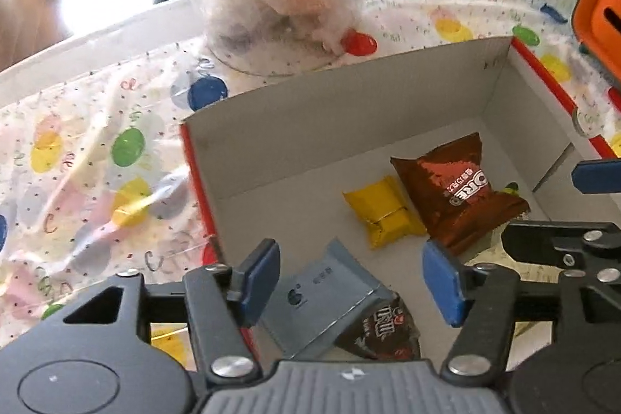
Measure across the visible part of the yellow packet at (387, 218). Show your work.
Actual span ≈ 5.0 cm
Edges: (368, 184), (398, 238)
Span in pixels = sqrt((398 - 368)^2 + (238 - 184)^2) = 62 px
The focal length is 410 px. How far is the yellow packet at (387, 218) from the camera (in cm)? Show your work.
Distance = focal length * actual span / span in pixels = 410 * 5.0 / 62 = 33.1 cm
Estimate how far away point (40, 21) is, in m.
1.721
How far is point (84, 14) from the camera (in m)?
1.743
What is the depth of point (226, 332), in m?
0.071
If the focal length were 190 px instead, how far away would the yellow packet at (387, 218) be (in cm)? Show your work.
Distance = focal length * actual span / span in pixels = 190 * 5.0 / 62 = 15.3 cm
